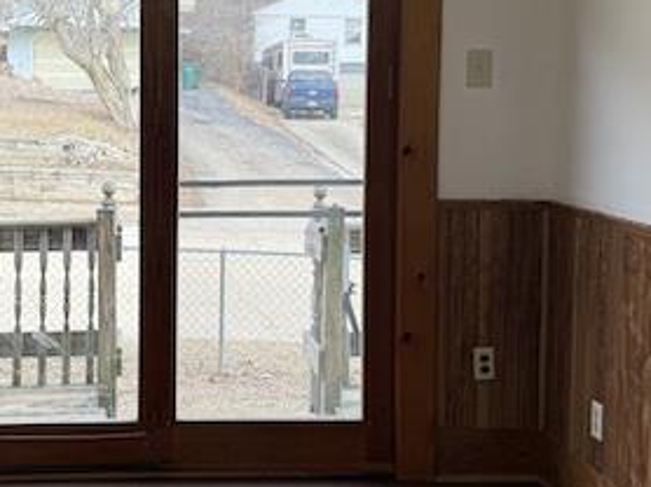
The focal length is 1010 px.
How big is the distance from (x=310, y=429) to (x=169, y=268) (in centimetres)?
77

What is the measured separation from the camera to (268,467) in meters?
3.68

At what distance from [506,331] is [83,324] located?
4.92 ft

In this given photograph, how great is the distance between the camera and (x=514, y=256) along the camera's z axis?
3.69 metres

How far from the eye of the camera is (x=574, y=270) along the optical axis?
3.51 m

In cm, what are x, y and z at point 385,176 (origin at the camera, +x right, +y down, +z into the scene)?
(20, -24, 362)

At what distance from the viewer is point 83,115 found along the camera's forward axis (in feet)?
11.2

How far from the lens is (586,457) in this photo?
346 cm

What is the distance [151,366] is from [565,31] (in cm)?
185

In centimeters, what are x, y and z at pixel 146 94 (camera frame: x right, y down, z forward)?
(-62, -52, 343)

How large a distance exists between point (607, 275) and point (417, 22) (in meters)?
1.04

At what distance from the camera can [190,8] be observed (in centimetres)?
344

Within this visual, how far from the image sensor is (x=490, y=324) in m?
3.71

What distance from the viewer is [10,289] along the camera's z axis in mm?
3467

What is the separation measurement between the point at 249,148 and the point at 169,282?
548 millimetres

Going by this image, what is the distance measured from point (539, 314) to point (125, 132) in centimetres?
160

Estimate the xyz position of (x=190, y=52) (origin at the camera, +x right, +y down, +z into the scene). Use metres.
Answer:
(-0.47, -0.66, 3.45)

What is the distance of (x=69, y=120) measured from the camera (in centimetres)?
340
